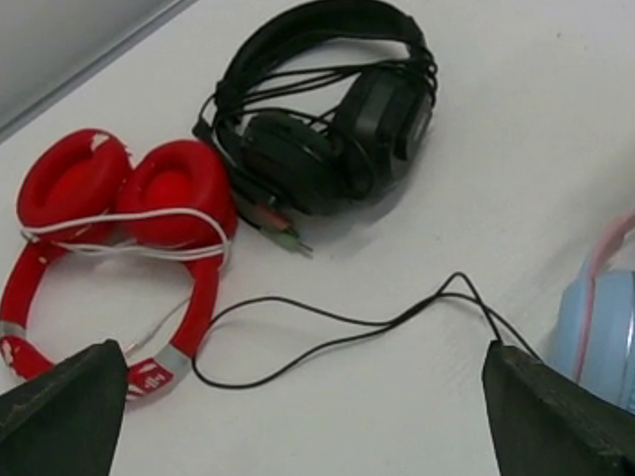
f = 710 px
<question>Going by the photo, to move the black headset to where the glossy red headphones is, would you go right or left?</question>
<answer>Left</answer>
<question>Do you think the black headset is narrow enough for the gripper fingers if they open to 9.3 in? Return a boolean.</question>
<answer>True</answer>
